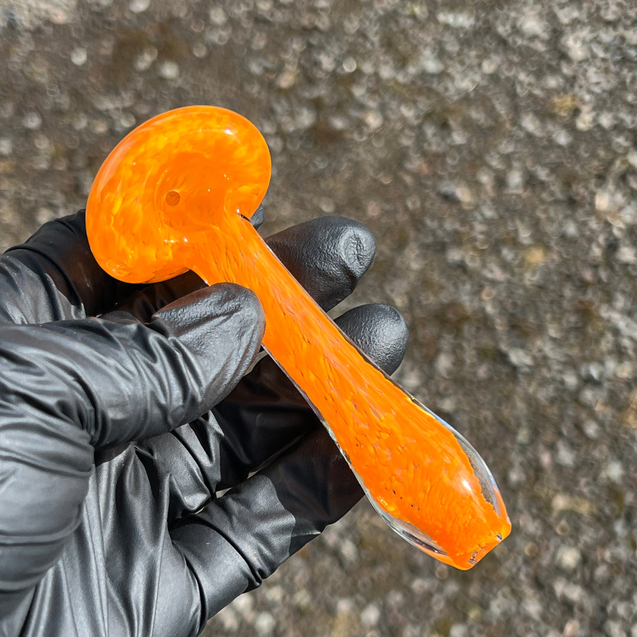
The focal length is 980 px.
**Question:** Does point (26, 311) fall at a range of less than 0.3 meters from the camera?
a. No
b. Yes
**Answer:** b.

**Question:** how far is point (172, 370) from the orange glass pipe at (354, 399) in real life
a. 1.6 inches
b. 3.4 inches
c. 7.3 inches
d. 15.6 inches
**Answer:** a.

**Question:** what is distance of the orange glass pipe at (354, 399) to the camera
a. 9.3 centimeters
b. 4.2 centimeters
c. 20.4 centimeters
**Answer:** c.

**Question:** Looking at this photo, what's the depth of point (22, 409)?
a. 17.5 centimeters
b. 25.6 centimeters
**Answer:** a.

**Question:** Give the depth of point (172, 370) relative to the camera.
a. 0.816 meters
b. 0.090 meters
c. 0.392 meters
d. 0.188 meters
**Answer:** d.

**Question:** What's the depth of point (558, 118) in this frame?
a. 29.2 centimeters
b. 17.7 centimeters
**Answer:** a.

